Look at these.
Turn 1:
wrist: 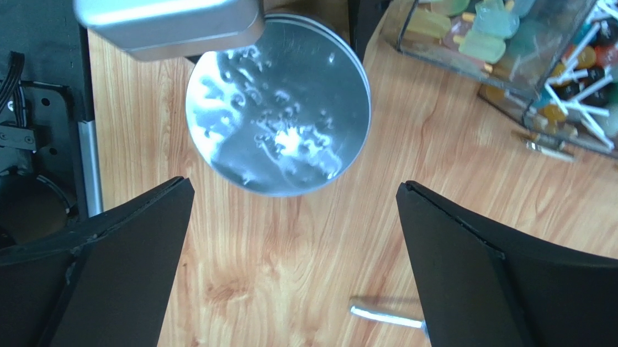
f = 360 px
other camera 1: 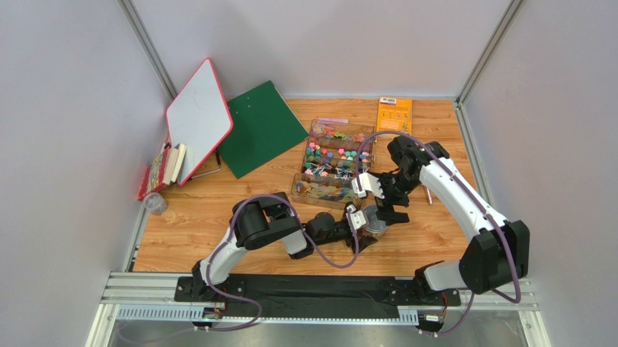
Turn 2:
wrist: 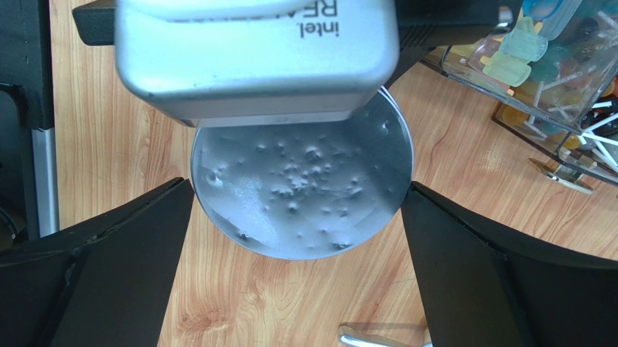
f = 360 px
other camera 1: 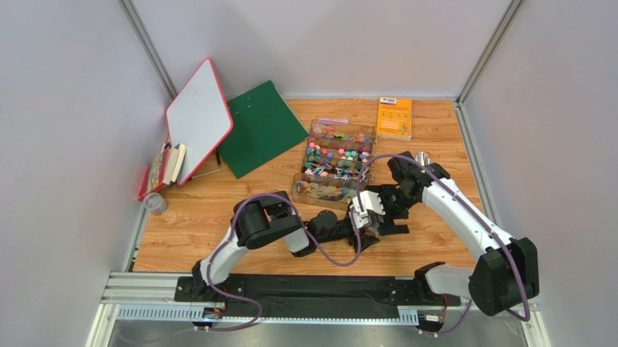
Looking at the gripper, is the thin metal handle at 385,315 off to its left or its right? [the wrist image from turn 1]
It's right for the thin metal handle at 385,315.
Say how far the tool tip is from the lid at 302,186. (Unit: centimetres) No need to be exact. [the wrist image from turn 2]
The fingertips are 2 centimeters from the lid at 302,186.
